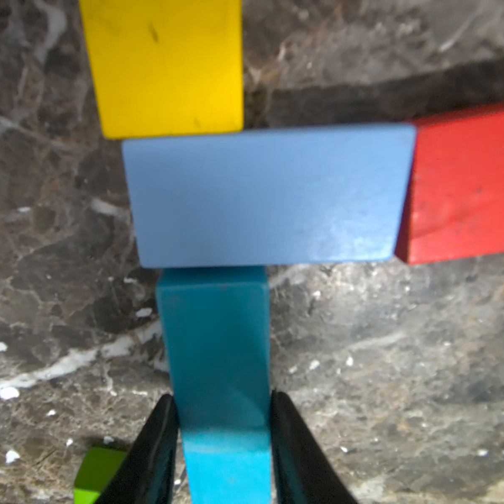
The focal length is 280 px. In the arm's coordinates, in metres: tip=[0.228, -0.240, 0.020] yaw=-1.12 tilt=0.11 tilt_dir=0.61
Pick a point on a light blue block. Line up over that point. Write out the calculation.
Light blue block: pixel (263, 196)
Going straight down, the gripper lands at: (220, 404)
Offset right in the image ≈ 0.009 m
Offset up in the image ≈ 0.068 m
Image right, in the arm's axes = (cos(yaw), sin(yaw)) = (cos(-1.12), sin(-1.12)) = (0.436, -0.900)
Image up, in the arm's axes = (-sin(yaw), cos(yaw)) = (0.900, 0.436)
Move = offset right × image right + offset up × image up = 0.009 × (0.436, -0.900) + 0.068 × (0.900, 0.436) = (0.065, 0.022) m
Goal = tip + move = (0.228, -0.240) + (0.065, 0.022) = (0.293, -0.218) m
Length of the move = √(0.065² + 0.022²) = 0.069 m
Already lined up (within 0.02 m)? 0.069 ≥ 0.02, so no
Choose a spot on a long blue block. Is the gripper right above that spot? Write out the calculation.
Long blue block: pixel (216, 348)
Going straight down, the gripper lands at: (220, 404)
Offset right in the image ≈ -0.002 m
Offset up in the image ≈ 0.029 m
Image right, in the arm's axes = (cos(yaw), sin(yaw)) = (cos(-1.12), sin(-1.12)) = (0.436, -0.900)
Image up, in the arm's axes = (-sin(yaw), cos(yaw)) = (0.900, 0.436)
Move = offset right × image right + offset up × image up = -0.002 × (0.436, -0.900) + 0.029 × (0.900, 0.436) = (0.025, 0.014) m
Goal = tip + move = (0.228, -0.240) + (0.025, 0.014) = (0.253, -0.226) m
Length of the move = √(0.025² + 0.014²) = 0.029 m
Lined up (within 0.02 m)? 0.029 ≥ 0.02, so no
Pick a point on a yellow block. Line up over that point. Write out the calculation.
Yellow block: pixel (169, 65)
Going straight down, the gripper lands at: (220, 404)
Offset right in the image ≈ -0.009 m
Offset up in the image ≈ 0.091 m
Image right, in the arm's axes = (cos(yaw), sin(yaw)) = (cos(-1.12), sin(-1.12)) = (0.436, -0.900)
Image up, in the arm's axes = (-sin(yaw), cos(yaw)) = (0.900, 0.436)
Move = offset right × image right + offset up × image up = -0.009 × (0.436, -0.900) + 0.091 × (0.900, 0.436) = (0.078, 0.048) m
Goal = tip + move = (0.228, -0.240) + (0.078, 0.048) = (0.306, -0.192) m
Length of the move = √(0.078² + 0.048²) = 0.092 m
Already lined up (within 0.02 m)? 0.092 ≥ 0.02, so no
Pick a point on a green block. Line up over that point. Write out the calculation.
Green block: pixel (98, 471)
Going straight down, the gripper lands at: (220, 404)
Offset right in the image ≈ -0.047 m
Offset up in the image ≈ -0.032 m
Image right, in the arm's axes = (cos(yaw), sin(yaw)) = (cos(-1.12), sin(-1.12)) = (0.436, -0.900)
Image up, in the arm's axes = (-sin(yaw), cos(yaw)) = (0.900, 0.436)
Move = offset right × image right + offset up × image up = -0.047 × (0.436, -0.900) + (-0.032) × (0.900, 0.436) = (-0.049, 0.028) m
Goal = tip + move = (0.228, -0.240) + (-0.049, 0.028) = (0.179, -0.212) m
Length of the move = √((-0.049)² + 0.028²) = 0.056 m
Already lined up (within 0.02 m)? 0.056 ≥ 0.02, so no
